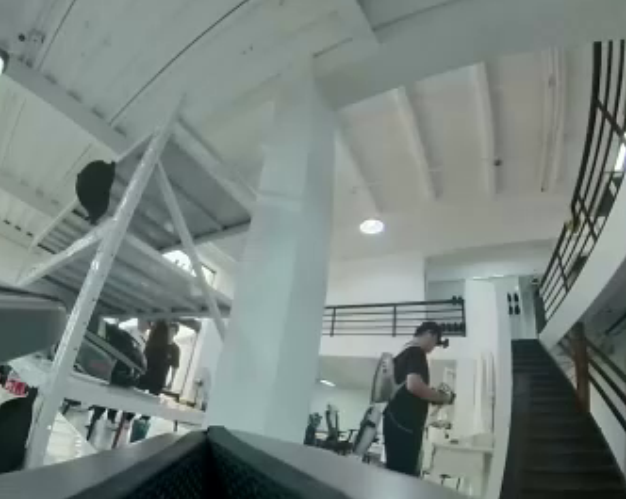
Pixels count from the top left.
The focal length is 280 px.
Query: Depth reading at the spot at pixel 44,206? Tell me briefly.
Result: Maybe 7.9 feet.
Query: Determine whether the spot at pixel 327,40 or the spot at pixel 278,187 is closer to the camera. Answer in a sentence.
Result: It's the spot at pixel 278,187.
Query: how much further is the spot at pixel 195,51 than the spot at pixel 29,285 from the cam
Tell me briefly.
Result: About 1.4 feet further away.
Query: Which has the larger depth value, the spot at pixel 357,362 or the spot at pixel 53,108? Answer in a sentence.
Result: That would be the spot at pixel 357,362.
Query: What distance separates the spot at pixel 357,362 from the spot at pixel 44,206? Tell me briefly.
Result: Looks like 19.5 feet.
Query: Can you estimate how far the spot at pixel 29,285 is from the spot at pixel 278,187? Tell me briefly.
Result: Somewhere around 4.8 feet.
